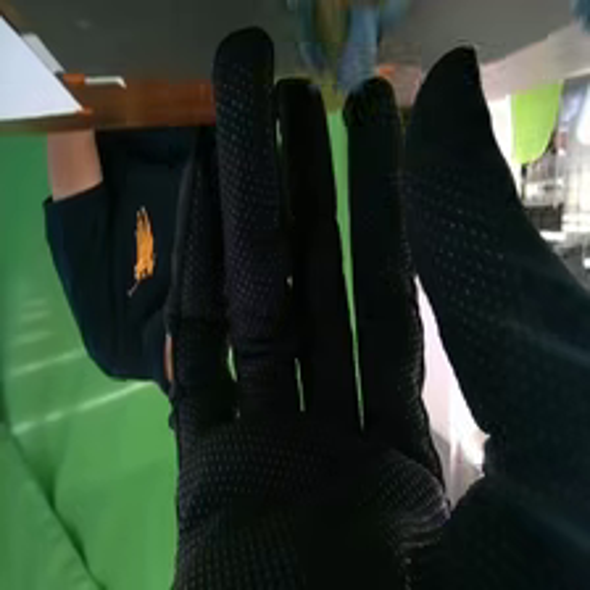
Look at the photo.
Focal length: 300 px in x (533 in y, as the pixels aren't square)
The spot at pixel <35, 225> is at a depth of 42.1 in.
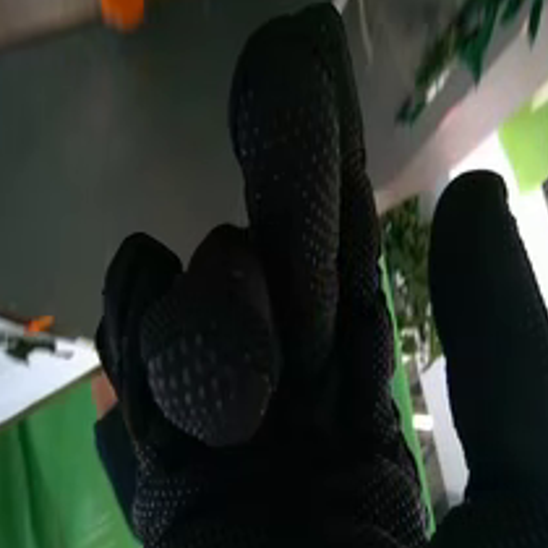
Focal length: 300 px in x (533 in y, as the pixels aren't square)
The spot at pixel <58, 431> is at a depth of 49.3 in.
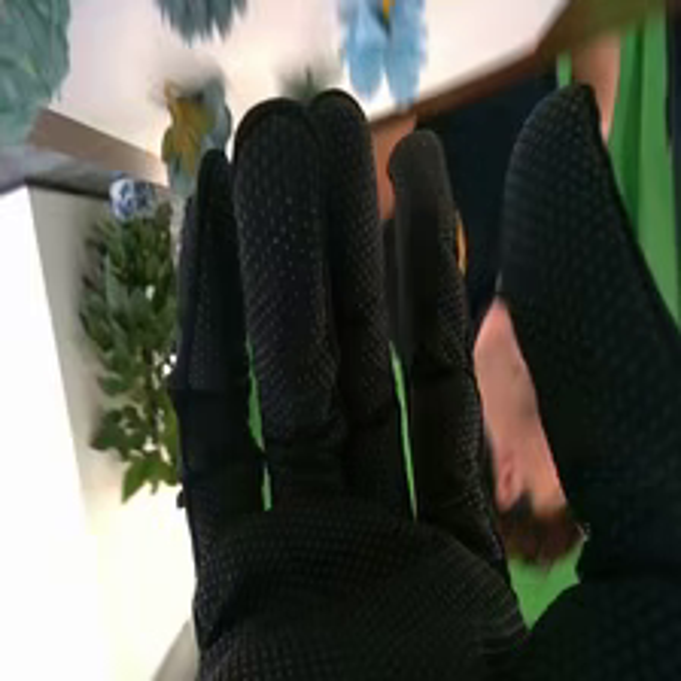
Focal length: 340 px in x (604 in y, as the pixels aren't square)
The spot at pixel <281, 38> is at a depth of 7.2 in.
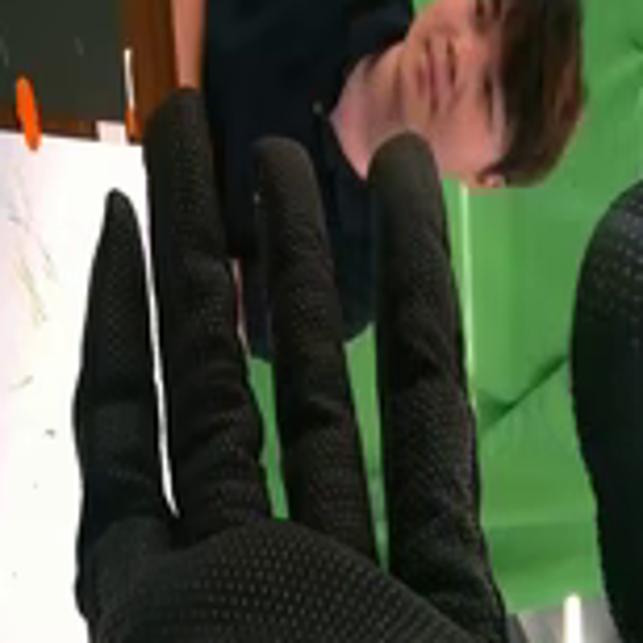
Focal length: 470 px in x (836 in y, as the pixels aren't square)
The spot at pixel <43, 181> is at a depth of 9.0 in.
